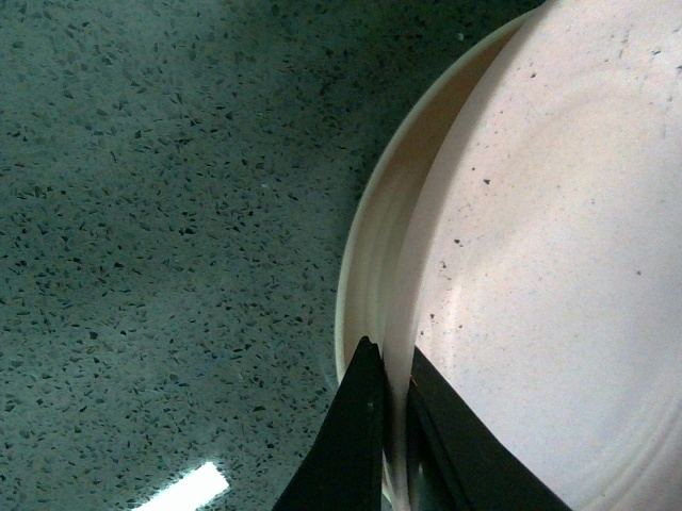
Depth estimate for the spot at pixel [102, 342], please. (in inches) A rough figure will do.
I'd say 6 inches.
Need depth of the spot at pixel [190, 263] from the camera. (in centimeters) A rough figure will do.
Looks like 14 centimeters.
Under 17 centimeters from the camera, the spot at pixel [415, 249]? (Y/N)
Y
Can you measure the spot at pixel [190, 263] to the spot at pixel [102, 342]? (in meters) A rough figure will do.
Roughly 0.04 meters.
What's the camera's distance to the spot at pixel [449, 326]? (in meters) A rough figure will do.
About 0.12 meters.
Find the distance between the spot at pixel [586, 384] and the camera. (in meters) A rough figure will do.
0.14 meters, roughly.
